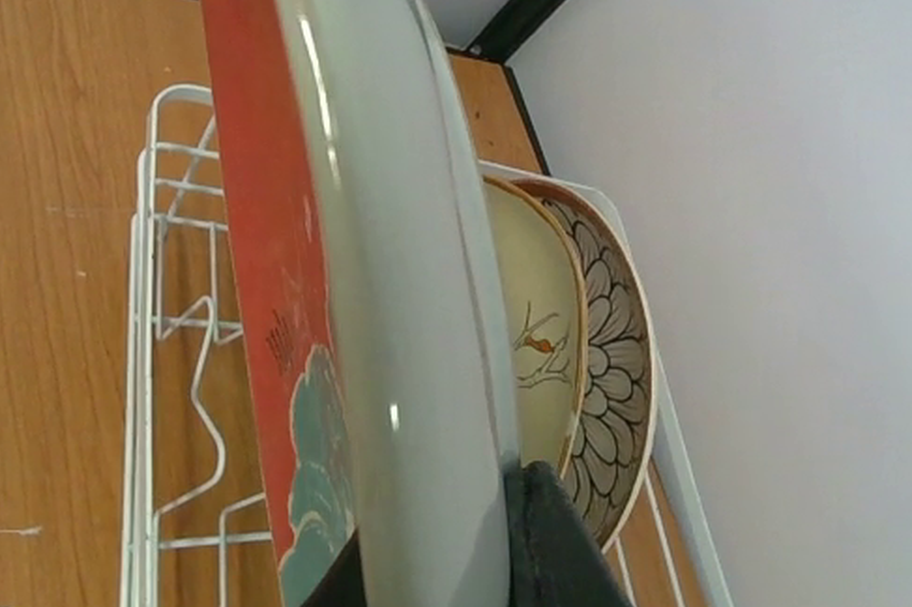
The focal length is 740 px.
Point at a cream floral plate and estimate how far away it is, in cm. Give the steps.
Position in the image: (611, 446)
Edge pixels: (572, 191), (625, 518)
Size in pixels = sqrt((625 - 572)^2 + (518 - 191)^2) = 331 px
True size ≈ 14.4 cm
Depth = focal length * true size / size in pixels = 740 * 14.4 / 331 = 32.2 cm
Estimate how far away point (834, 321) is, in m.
0.50
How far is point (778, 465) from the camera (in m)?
0.52
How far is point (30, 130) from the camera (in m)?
0.41
